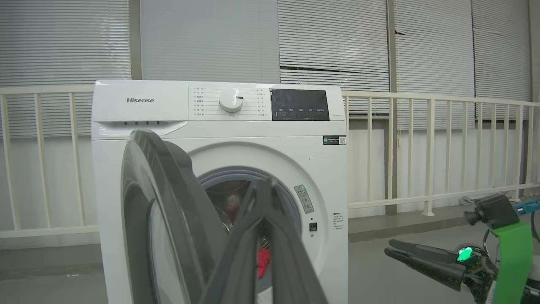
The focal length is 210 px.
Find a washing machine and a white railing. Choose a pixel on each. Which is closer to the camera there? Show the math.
Washing machine: at (242, 132), depth ≈ 46.7 cm
White railing: at (34, 91), depth ≈ 87.9 cm
Compare the depths: 46.7 < 87.9
Closer to the camera: washing machine
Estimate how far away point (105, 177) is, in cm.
40.7
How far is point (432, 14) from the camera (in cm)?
125.5
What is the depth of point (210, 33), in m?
1.06
